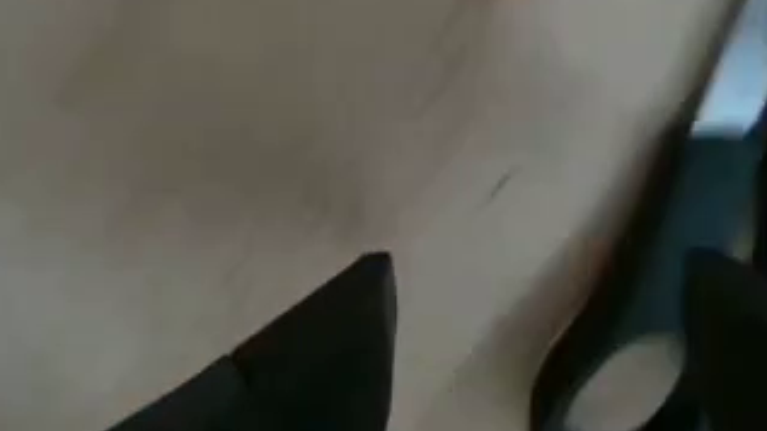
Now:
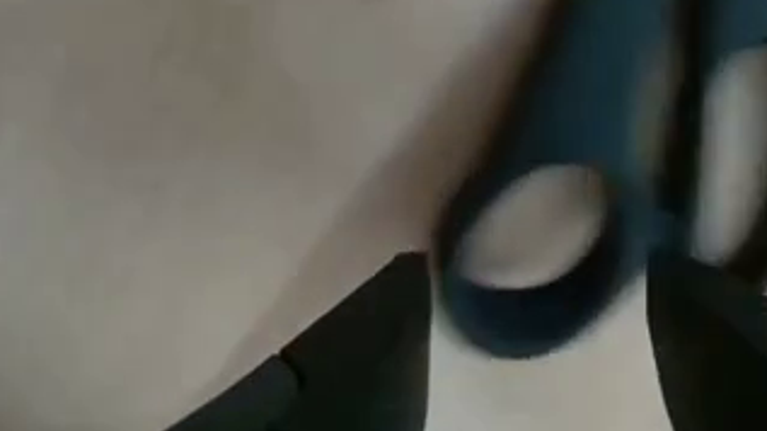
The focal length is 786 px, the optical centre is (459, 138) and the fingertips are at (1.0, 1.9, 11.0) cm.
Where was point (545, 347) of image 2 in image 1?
out of view
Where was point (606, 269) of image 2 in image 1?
[689, 423]
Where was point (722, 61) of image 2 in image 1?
out of view
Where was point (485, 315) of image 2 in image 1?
out of view
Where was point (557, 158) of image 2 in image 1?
[646, 335]
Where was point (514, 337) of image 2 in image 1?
out of view
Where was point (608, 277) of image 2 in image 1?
[691, 429]
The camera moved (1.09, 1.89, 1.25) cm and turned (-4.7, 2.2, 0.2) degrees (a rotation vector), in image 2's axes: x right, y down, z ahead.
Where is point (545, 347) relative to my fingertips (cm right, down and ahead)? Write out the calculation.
In image 1: out of view, so can't triangulate
Depth ≈ 14.0 cm
Right of the camera = (x - centre x) × depth / focal length = (545 - 459) × 14.0 / 786 = 1.5 cm
Down from the camera = (y - centre y) × depth / focal length = (347 - 138) × 14.0 / 786 = 3.7 cm
Offset = (right, down, depth) - fingertips = (1.5, 3.7, 14.0) - (1.0, 1.9, 11.0) = (0.5, 1.8, 3.0) cm
Between the fingers? no
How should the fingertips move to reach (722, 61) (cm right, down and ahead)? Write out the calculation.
In image 1: out of view, so can't triangulate
Depth ≈ 12.2 cm
Right of the camera = (x - centre x) × depth / focal length = (722 - 459) × 12.2 / 786 = 4.1 cm
Down from the camera = (y - centre y) × depth / focal length = (61 - 138) × 12.2 / 786 = -1.2 cm
Offset = (right, down, depth) - fingertips = (4.1, -1.2, 12.2) - (1.0, 1.9, 11.0) = (3.1, -3.1, 1.2) cm
Between the fingers? no
